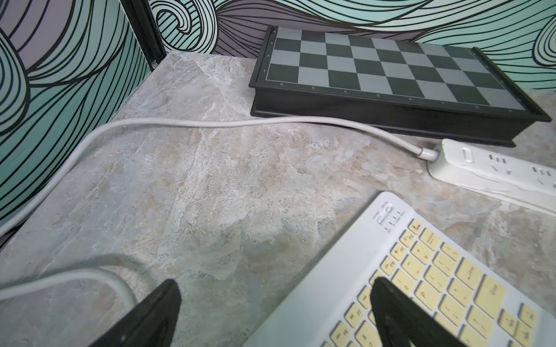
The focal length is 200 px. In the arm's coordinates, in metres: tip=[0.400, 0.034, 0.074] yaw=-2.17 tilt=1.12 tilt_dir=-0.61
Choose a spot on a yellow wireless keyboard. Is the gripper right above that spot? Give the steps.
Yellow wireless keyboard: pixel (392, 246)
Where the gripper would land: (272, 304)
Error right in the picture ≈ 0.110 m
Error up in the picture ≈ 0.043 m
Picture right, in the arm's axes = (cos(yaw), sin(yaw)) = (cos(-2.17), sin(-2.17)) = (-0.564, -0.826)
Picture up, in the arm's axes = (-sin(yaw), cos(yaw)) = (0.826, -0.564)
Move = error right * picture right + error up * picture up = 0.110 * (-0.564, -0.826) + 0.043 * (0.826, -0.564) = (-0.027, -0.115) m
New position = tip + move = (0.400, 0.034) + (-0.027, -0.115) = (0.373, -0.081) m
Length of the move = sqrt((-0.027)^2 + (-0.115)^2) = 0.118 m
Lined up (within 0.02 m)? 0.118 >= 0.02, so no
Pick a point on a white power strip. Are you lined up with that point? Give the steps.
White power strip: pixel (456, 162)
Where the gripper would land: (272, 304)
Error right in the picture ≈ 0.198 m
Error up in the picture ≈ 0.120 m
Picture right, in the arm's axes = (cos(yaw), sin(yaw)) = (cos(-2.17), sin(-2.17)) = (-0.564, -0.826)
Picture up, in the arm's axes = (-sin(yaw), cos(yaw)) = (0.826, -0.564)
Move = error right * picture right + error up * picture up = 0.198 * (-0.564, -0.826) + 0.120 * (0.826, -0.564) = (-0.013, -0.231) m
New position = tip + move = (0.400, 0.034) + (-0.013, -0.231) = (0.387, -0.197) m
Length of the move = sqrt((-0.013)^2 + (-0.231)^2) = 0.231 m
Lined up (within 0.02 m)? 0.231 >= 0.02, so no
